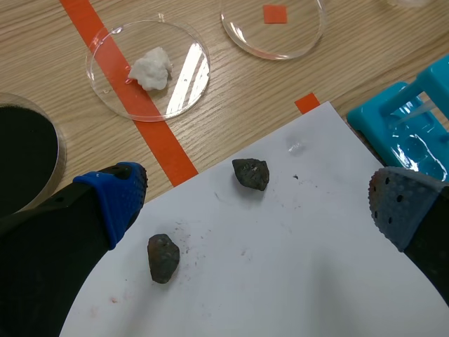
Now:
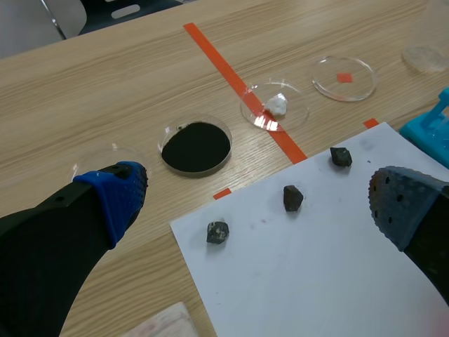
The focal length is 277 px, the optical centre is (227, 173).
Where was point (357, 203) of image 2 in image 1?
[269, 253]
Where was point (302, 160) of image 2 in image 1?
[188, 178]
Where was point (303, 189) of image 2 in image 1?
[185, 235]
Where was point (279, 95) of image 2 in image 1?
[156, 50]
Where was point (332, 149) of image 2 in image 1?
[235, 163]
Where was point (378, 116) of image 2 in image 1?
[320, 89]
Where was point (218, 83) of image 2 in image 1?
[52, 21]
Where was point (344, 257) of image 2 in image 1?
out of view
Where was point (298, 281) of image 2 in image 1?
out of view
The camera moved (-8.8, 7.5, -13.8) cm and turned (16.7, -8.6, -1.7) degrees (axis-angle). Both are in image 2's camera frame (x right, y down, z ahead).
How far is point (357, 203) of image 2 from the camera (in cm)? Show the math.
In image 1: (269, 253)
Lens distortion: small
Corrected for the turn = (269, 253) rotated by (-16.7, 8.6, 1.7) degrees = (319, 359)
Shift in y = 359 - 203 = 156 px
Pixels from centre = 359 - 173 = 186 px
Depth = (focal length * move down - pixels from centre * move ahead) / shift = (277 * 7.5 - 186 * (-13.8)) / 156 = (2077.5 - (-2566.8)) / 156 = 4644.3 / 156 = 29.8 cm
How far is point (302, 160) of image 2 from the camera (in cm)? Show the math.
In image 1: (188, 178)
Lens distortion: small
Corrected for the turn = (188, 178) rotated by (-16.7, 8.6, 1.7) degrees = (228, 261)
Shift in y = 261 - 160 = 101 px
Pixels from centre = 261 - 173 = 88 px
Depth = (focal length * move down - pixels from centre * move ahead) / shift = (277 * 7.5 - 88 * (-13.8)) / 101 = (2077.5 - (-1214.4)) / 101 = 3291.9 / 101 = 32.6 cm
